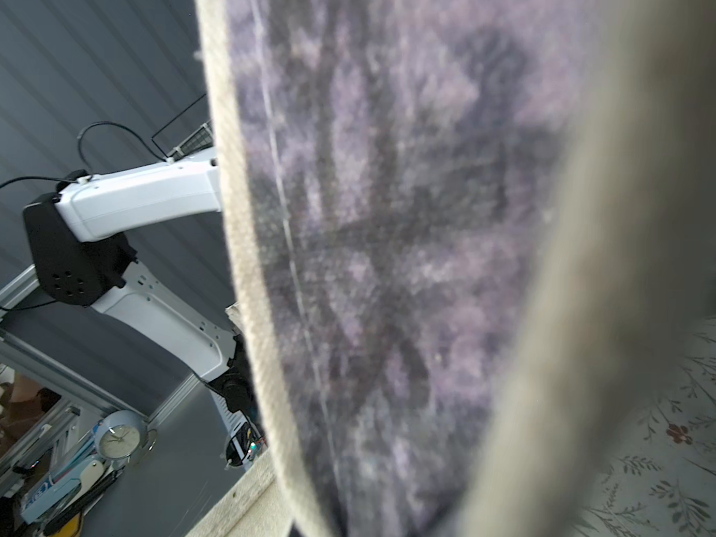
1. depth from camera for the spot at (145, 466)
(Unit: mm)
728 millimetres.
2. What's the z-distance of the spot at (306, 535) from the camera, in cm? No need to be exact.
6 centimetres.
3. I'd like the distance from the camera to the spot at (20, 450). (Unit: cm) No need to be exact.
109 centimetres.
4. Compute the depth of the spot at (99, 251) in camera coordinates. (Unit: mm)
379 millimetres.
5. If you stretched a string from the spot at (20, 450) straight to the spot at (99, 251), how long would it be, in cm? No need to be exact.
118 centimetres.
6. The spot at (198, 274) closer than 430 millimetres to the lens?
No.
